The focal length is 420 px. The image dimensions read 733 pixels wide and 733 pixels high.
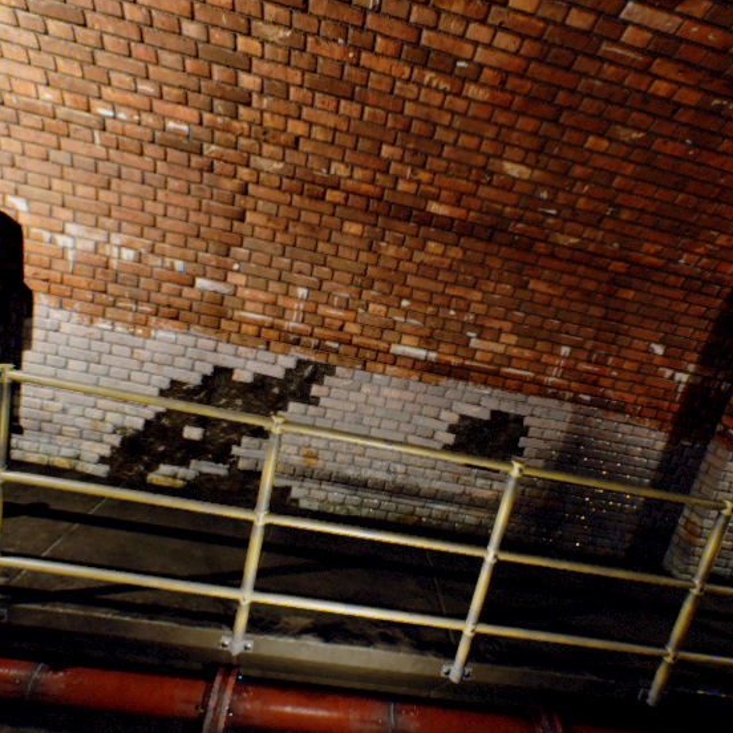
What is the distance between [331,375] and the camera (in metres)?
3.48

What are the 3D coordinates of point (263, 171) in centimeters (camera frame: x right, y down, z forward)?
(-71, -134, 296)

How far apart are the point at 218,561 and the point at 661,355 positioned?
149 inches

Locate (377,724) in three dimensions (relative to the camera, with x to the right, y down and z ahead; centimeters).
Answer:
(7, 211, 251)

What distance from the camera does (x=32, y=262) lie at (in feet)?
10.5

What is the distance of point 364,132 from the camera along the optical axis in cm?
276

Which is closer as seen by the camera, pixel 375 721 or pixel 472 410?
pixel 375 721

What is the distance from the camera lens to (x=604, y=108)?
8.15ft

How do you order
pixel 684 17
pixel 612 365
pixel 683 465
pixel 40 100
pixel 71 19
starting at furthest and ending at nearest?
pixel 683 465 > pixel 612 365 > pixel 40 100 > pixel 71 19 > pixel 684 17

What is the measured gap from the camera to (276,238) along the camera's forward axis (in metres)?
3.17

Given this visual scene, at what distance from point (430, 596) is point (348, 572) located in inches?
23.2

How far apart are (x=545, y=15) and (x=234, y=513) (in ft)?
9.84

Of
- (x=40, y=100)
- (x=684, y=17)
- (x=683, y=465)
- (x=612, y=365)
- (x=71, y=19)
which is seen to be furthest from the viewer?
(x=683, y=465)

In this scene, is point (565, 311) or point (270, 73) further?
point (565, 311)

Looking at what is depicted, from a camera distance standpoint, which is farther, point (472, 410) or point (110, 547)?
point (472, 410)

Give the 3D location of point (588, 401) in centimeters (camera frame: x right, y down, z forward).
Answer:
(193, 30, 360)

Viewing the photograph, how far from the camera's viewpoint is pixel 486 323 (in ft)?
11.1

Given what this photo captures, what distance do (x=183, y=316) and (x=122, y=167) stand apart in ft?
3.54

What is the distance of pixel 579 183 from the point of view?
2846 millimetres

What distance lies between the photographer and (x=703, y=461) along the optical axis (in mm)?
3752

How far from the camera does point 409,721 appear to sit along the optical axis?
253 centimetres

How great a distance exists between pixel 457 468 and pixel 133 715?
8.84 ft

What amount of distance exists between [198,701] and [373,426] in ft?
6.77
